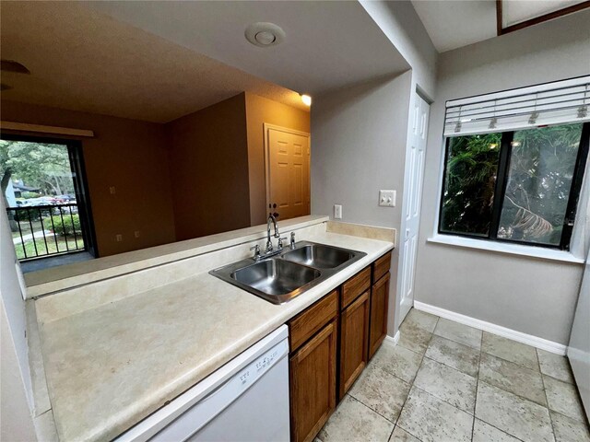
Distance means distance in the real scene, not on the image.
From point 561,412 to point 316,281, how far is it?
1668mm

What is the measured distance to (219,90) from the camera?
288cm

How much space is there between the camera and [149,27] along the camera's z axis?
1.13 m

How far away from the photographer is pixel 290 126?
11.4 ft

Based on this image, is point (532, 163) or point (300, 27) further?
point (532, 163)

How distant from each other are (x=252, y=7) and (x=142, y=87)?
251 centimetres

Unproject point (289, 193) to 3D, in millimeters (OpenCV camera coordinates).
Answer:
(-90, -407, 3553)

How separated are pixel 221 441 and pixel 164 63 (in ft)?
9.13

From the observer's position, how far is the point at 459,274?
2146 mm

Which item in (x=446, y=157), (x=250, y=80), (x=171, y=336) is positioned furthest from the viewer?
(x=250, y=80)

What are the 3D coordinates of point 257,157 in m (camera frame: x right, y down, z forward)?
(-0.48, -0.82, 3.08)

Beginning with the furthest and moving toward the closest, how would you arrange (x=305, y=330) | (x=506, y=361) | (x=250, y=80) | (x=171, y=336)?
(x=250, y=80) > (x=506, y=361) > (x=305, y=330) > (x=171, y=336)

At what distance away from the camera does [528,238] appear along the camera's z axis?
1.93m

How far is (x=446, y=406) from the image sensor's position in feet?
4.65

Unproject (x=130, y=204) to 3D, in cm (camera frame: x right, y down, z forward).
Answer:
(-298, -29, 429)

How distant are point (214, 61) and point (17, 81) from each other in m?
2.29

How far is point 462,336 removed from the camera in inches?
79.1

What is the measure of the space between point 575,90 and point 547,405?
199cm

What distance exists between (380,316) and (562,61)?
2.12m

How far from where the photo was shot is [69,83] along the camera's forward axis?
2633mm

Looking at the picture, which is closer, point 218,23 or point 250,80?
point 218,23

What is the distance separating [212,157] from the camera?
352 cm

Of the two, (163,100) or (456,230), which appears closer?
(456,230)
